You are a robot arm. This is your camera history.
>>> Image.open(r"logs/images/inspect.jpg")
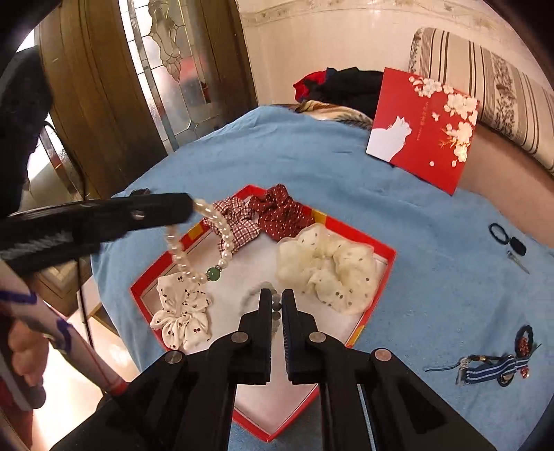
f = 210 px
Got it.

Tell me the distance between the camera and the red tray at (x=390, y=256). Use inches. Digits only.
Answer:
9.9
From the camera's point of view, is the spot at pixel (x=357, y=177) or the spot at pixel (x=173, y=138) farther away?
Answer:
spot at pixel (x=173, y=138)
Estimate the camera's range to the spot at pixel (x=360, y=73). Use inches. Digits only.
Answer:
21.0
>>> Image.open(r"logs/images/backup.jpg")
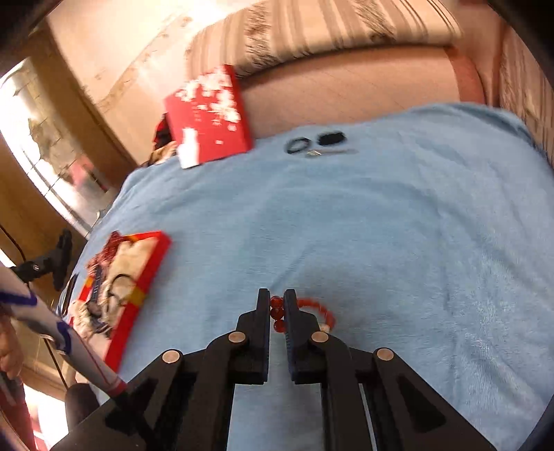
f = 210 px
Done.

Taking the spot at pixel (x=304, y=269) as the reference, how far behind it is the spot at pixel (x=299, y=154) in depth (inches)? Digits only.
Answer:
5.7
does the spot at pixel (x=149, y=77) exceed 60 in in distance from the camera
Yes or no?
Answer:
no
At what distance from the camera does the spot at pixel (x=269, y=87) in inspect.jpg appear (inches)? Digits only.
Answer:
39.8
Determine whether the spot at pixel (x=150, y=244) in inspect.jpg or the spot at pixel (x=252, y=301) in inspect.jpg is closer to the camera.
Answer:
spot at pixel (x=252, y=301) in inspect.jpg
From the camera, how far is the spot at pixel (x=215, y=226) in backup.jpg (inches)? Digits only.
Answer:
12.9
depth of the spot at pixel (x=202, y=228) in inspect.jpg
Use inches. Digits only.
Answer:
12.6
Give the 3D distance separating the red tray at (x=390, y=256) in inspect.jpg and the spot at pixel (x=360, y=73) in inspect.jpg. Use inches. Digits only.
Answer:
27.1
